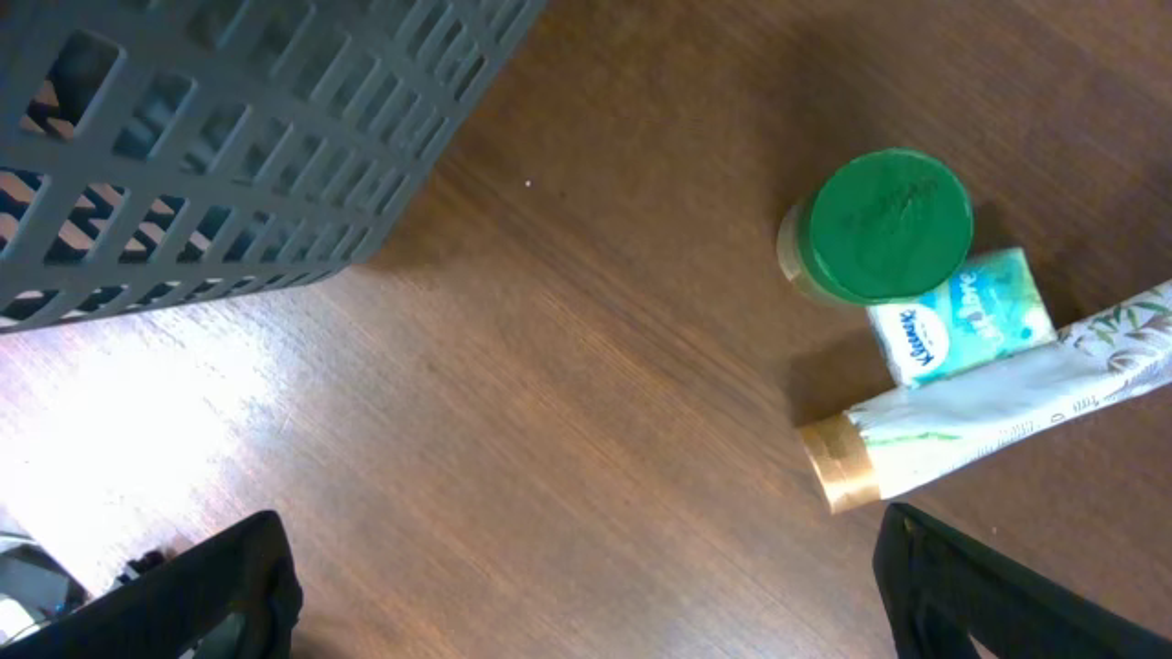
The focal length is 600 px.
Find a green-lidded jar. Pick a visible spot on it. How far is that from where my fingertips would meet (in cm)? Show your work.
Where the fingertips would meet: at (583, 541), depth: about 9.5 cm
Green-lidded jar: at (872, 238), depth: about 25.1 cm
Forward = object depth - fingertip depth = 25.1 - 9.5 = 15.6 cm
Right of the fingertips: about 12.1 cm
Down from the fingertips: about -7.3 cm
Total distance = sqrt(forward^2 + right^2 + down^2) = sqrt(15.6^2 + 12.1^2 + (-7.3)^2) = 21.0 cm
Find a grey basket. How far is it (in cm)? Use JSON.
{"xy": [226, 127], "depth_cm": 18.7}
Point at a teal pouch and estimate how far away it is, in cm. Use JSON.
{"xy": [975, 321], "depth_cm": 29.6}
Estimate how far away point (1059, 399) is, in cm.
28.1
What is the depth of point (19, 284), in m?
0.154
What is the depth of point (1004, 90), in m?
0.319
